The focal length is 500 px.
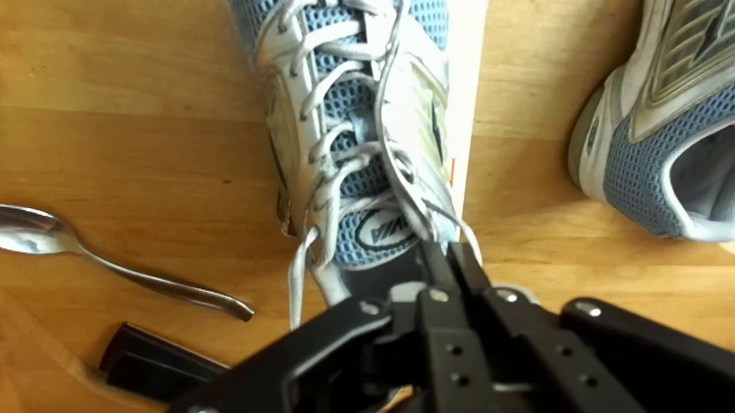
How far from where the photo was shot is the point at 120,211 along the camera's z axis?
13.81 inches

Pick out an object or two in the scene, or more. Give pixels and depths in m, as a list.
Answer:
- spoon (26, 229): 0.330 m
- desk (137, 160): 0.334 m

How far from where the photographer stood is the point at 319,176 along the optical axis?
0.198m

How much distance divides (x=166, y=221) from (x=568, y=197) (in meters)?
0.309

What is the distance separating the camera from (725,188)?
0.322 meters

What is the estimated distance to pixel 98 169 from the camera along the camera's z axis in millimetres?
333

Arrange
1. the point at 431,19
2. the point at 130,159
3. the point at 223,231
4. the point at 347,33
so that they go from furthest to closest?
1. the point at 223,231
2. the point at 130,159
3. the point at 431,19
4. the point at 347,33

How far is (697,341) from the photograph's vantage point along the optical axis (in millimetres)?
110

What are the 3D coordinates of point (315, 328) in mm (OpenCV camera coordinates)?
(-12, 27, 110)

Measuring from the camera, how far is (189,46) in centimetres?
30.2

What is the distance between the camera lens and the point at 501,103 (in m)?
0.351

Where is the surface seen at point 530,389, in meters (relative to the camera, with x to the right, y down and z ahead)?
(0.032, 0.036, 0.096)

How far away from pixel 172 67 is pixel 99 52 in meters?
0.042

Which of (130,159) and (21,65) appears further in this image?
(130,159)

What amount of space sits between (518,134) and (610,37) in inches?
3.26

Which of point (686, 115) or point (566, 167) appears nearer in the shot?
point (686, 115)

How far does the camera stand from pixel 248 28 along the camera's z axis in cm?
21.0

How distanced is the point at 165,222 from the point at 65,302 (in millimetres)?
113
